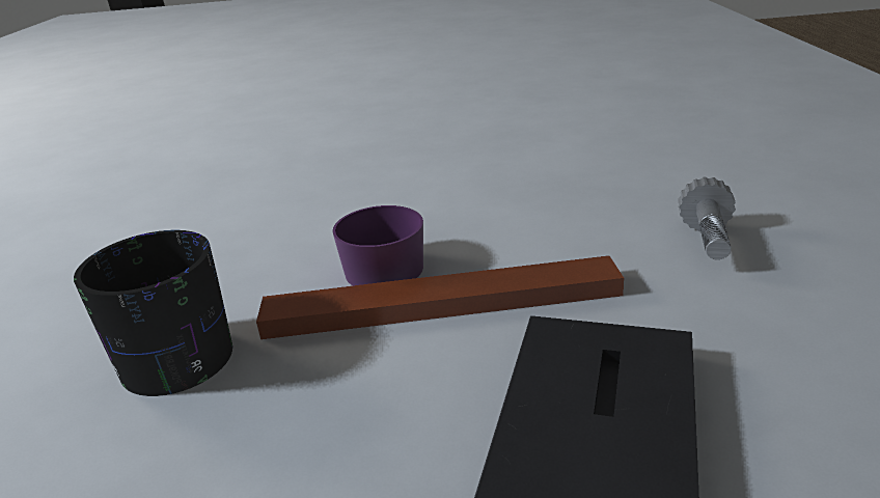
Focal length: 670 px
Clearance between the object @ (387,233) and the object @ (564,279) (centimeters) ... 0.7 centimeters
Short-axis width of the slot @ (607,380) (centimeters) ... 0.7 centimeters
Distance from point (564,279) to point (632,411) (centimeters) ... 9.5 centimeters
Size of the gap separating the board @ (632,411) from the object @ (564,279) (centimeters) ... 2.5 centimeters
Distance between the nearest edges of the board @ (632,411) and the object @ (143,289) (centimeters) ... 12.9 centimeters
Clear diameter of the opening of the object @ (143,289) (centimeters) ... 4.9 centimeters
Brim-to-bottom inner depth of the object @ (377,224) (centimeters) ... 2.1 centimeters
